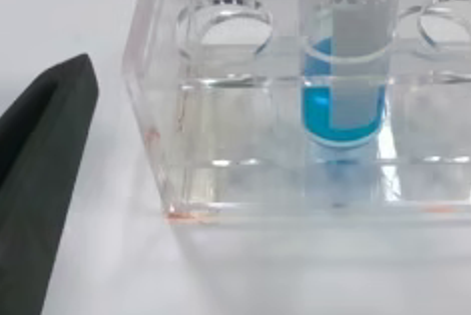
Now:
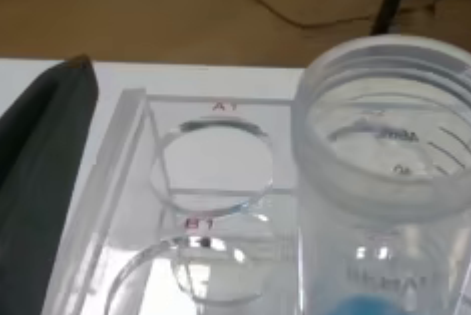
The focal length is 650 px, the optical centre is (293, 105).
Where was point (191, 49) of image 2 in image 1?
out of view
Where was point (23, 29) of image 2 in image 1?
out of view
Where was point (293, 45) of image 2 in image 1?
out of view
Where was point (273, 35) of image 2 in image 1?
out of view
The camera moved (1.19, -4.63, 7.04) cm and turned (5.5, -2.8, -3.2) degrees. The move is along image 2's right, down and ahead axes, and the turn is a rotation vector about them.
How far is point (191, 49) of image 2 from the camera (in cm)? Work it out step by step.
Same point in image 1: out of view, so can't triangulate
Depth by eye ≈ 146.4 cm
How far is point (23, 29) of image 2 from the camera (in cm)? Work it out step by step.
Same point in image 1: out of view, so can't triangulate
Depth by eye ≈ 152.5 cm
